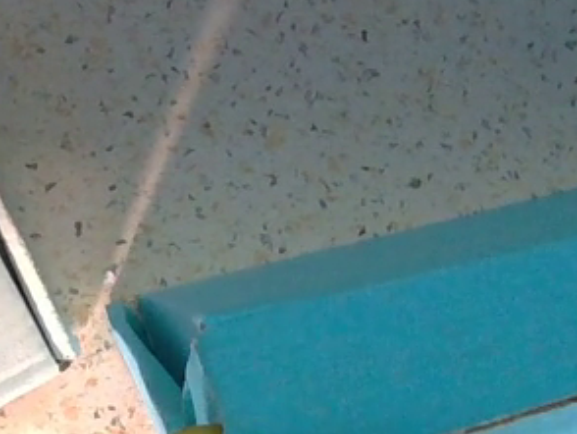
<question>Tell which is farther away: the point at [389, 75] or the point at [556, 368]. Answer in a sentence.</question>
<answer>Depth comparison of the point at [389, 75] and the point at [556, 368]: the farther is the point at [389, 75].</answer>
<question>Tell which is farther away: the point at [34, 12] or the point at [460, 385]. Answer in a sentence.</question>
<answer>Depth comparison of the point at [34, 12] and the point at [460, 385]: the farther is the point at [34, 12].</answer>
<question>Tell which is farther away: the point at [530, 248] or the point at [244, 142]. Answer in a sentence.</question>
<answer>Depth comparison of the point at [530, 248] and the point at [244, 142]: the farther is the point at [244, 142].</answer>
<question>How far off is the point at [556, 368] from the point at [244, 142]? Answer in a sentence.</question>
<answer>distance from the point at [244, 142] to the point at [556, 368] is roughly 133 mm</answer>
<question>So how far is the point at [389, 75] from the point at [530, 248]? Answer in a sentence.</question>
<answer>As the crow flies, the point at [389, 75] to the point at [530, 248] is 121 mm.</answer>
